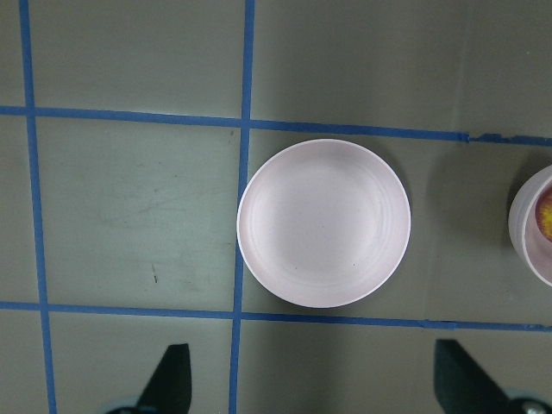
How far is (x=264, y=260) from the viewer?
479mm

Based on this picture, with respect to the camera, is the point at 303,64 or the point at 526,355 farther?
the point at 526,355

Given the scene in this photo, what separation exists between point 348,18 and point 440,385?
15.53 inches

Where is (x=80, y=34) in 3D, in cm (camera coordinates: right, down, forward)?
(-21.5, -18.6, 42.9)

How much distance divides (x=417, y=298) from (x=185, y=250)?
29.8 centimetres

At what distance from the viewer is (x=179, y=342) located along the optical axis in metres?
0.513

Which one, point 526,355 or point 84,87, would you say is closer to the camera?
point 84,87

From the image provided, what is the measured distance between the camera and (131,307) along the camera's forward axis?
1.643 ft

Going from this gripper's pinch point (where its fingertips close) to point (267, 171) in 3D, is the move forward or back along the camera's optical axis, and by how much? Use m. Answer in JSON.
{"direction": "forward", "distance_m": 0.286}

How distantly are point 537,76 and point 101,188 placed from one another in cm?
51.6

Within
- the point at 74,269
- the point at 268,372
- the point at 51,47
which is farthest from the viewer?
the point at 268,372

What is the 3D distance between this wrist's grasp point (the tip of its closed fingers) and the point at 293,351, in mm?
382

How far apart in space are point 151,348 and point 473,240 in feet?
1.408

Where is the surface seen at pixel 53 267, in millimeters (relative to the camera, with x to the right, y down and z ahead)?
(-276, 75, 487)

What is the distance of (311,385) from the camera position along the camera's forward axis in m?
0.531

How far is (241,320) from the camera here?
508mm

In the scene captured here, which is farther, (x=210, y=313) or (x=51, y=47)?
(x=210, y=313)

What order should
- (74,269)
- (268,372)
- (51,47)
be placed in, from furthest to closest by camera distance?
(268,372), (74,269), (51,47)

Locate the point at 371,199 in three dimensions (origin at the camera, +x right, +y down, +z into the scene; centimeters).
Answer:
(10.8, -0.8, 47.1)

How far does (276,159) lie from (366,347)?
0.275 meters

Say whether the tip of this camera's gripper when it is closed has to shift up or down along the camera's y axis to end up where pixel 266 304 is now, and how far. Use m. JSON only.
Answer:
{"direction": "down", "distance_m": 0.066}

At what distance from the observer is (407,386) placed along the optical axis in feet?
1.754

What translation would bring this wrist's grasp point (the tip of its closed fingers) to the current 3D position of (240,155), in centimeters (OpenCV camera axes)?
(-5.8, -11.7, 30.1)

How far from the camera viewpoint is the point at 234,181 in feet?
1.536

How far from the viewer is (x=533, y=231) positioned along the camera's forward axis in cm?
47.8

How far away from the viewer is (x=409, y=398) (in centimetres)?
53.9

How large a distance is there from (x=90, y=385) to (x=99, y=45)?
426 mm
